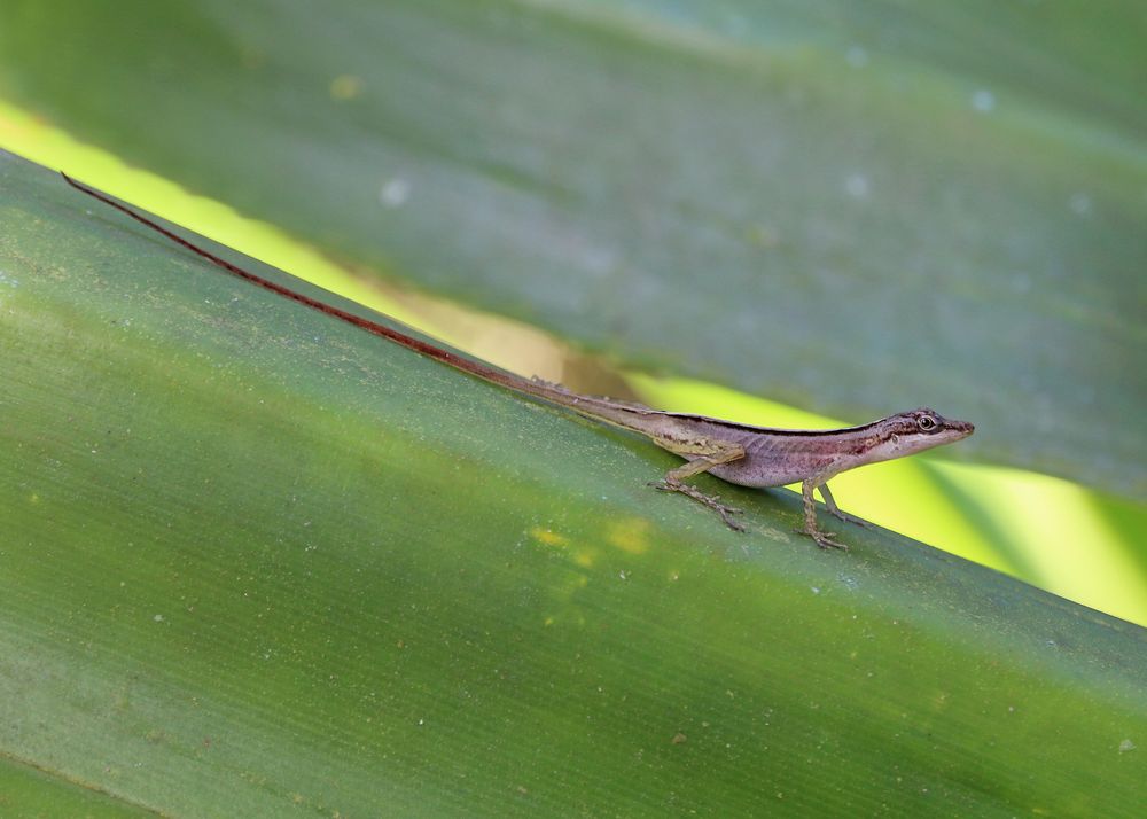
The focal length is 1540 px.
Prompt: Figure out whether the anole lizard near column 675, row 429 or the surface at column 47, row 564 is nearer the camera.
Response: the surface at column 47, row 564

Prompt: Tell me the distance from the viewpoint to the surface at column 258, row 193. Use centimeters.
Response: 21.8 centimeters

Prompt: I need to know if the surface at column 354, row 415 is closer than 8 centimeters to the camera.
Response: no

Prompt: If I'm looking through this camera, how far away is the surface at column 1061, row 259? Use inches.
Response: 9.1 inches

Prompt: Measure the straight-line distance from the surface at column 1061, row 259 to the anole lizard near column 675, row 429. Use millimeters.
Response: 71 millimeters

